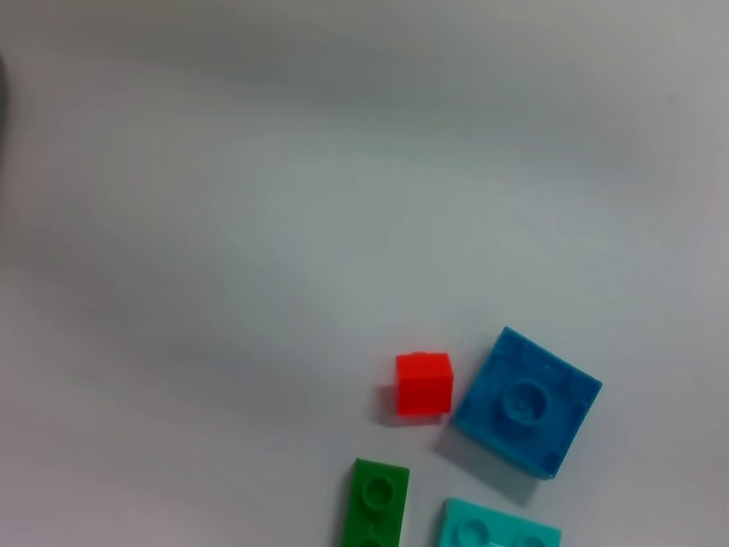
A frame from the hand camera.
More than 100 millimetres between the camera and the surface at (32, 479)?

yes

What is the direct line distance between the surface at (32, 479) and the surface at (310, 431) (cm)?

7.8 centimetres

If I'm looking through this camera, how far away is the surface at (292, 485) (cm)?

20.6 centimetres

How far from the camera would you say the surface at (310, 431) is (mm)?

211 millimetres

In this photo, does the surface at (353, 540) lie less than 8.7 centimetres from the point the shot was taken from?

no

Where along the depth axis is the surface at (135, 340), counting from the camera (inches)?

8.5 inches

